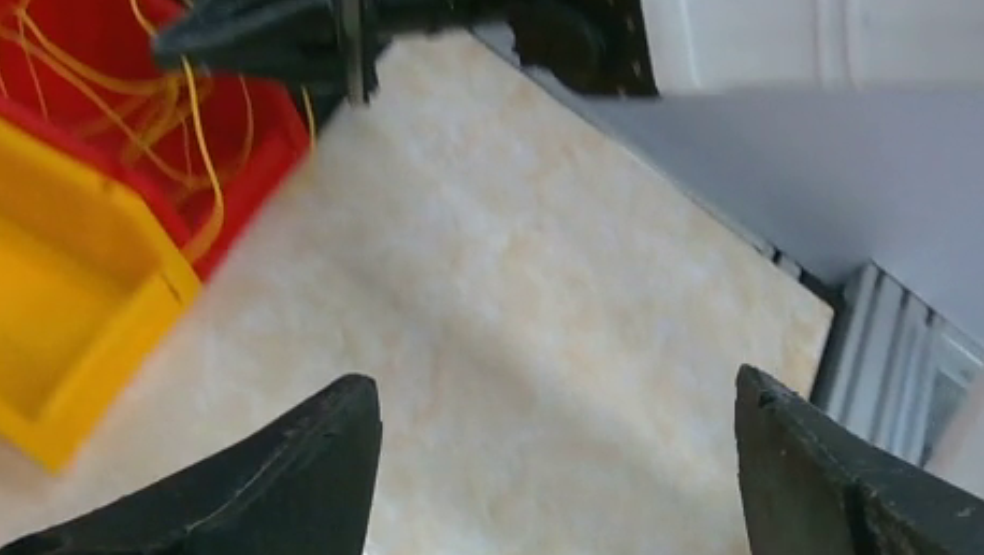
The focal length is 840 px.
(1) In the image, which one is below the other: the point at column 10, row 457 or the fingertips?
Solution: the point at column 10, row 457
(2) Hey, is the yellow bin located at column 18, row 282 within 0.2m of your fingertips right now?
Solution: no
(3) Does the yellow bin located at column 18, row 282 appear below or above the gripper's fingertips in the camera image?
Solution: above
